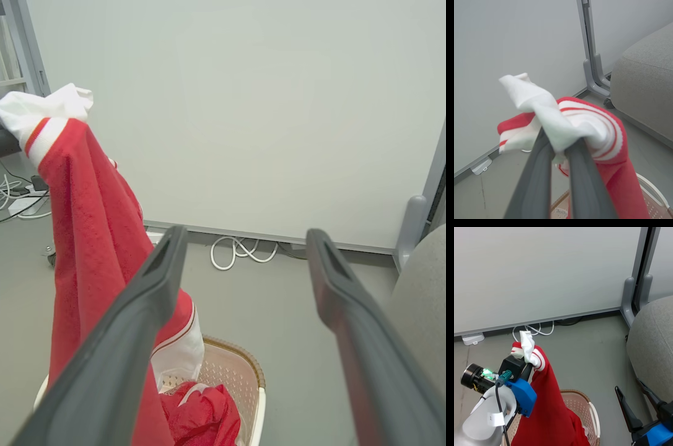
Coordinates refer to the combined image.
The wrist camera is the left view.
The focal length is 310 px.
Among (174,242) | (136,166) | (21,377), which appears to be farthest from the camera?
(136,166)

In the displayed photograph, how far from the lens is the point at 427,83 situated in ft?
1.825

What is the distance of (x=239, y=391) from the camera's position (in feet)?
1.558

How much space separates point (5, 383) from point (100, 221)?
620 mm

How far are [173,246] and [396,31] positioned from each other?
66.6 centimetres

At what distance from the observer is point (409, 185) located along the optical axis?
2.199ft

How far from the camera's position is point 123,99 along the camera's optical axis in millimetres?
768

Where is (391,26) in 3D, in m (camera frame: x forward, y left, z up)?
(0.529, -0.317, 0.371)

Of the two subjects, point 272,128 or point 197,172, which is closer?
point 272,128

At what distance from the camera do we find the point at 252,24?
23.57 inches

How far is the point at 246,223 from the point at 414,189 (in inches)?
17.22

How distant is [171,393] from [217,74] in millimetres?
636

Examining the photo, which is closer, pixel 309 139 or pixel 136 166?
pixel 309 139

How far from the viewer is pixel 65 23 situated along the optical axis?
711mm

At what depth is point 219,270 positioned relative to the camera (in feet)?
2.804

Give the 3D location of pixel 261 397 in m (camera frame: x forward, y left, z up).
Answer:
(0.391, -0.050, -0.229)

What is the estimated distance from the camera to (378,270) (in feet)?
2.669
